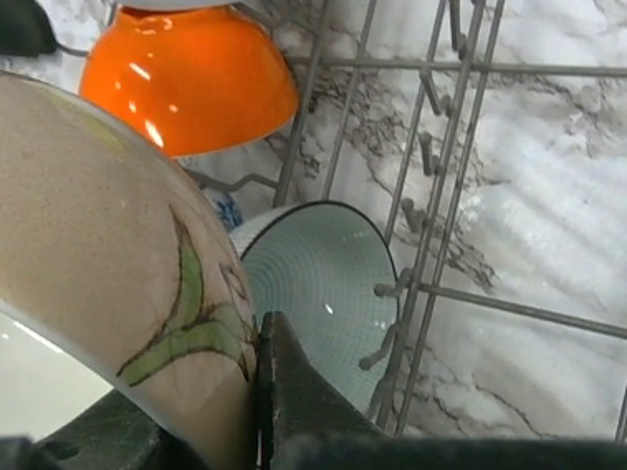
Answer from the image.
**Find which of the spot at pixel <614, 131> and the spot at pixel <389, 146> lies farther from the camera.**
spot at pixel <389, 146>

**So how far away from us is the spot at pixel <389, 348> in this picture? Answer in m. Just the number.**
0.330

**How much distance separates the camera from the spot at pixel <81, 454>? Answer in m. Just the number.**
0.068

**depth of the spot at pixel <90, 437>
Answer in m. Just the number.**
0.075

